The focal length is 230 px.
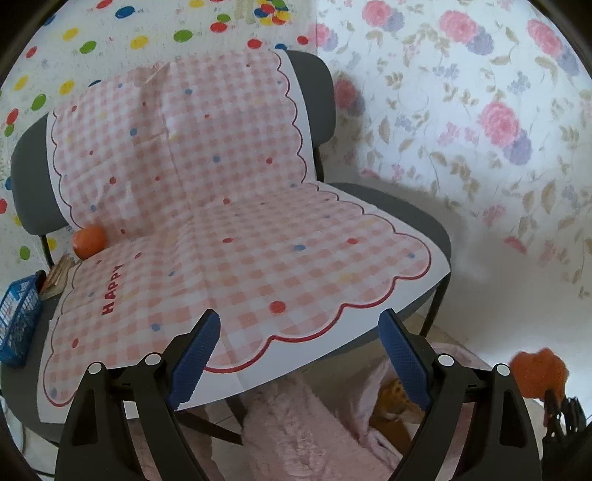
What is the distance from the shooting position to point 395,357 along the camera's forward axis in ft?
0.287

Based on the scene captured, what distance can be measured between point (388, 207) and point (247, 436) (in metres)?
0.428

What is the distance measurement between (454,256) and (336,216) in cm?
43.8

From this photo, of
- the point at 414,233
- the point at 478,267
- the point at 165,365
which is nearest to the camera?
the point at 165,365

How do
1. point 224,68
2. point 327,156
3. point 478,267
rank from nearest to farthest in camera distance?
point 224,68 → point 478,267 → point 327,156

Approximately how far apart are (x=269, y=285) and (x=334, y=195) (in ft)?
0.905

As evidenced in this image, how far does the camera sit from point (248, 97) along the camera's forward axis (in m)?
0.388

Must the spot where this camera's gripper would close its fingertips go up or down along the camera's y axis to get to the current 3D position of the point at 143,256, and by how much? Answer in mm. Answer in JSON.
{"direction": "up", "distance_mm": 27}

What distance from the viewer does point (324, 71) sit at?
42.7cm

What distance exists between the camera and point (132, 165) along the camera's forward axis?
32.1 centimetres

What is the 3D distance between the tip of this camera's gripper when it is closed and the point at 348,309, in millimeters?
104

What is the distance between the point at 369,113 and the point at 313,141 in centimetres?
27.0

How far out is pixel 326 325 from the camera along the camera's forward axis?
0.206 m

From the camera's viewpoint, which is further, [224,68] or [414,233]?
[224,68]

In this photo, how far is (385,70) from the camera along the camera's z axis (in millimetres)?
461

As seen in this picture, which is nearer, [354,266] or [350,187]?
[354,266]

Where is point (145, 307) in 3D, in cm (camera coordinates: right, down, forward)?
(-16.4, 6.0, 20.1)

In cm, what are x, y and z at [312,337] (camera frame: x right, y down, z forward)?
(1.4, 7.9, 19.9)

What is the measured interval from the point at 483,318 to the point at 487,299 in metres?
0.076

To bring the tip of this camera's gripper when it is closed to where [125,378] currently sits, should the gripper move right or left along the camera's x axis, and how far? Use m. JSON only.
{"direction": "left", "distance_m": 0.061}

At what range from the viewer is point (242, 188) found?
476 millimetres

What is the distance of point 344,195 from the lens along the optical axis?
44.1 cm

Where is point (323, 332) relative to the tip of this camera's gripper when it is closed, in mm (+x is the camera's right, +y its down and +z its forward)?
(25, 40, 72)

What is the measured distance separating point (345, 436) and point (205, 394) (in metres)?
0.187

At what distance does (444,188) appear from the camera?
0.503 meters

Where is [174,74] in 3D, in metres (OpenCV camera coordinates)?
(-0.246, -0.356, 0.302)

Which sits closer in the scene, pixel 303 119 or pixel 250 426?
pixel 250 426
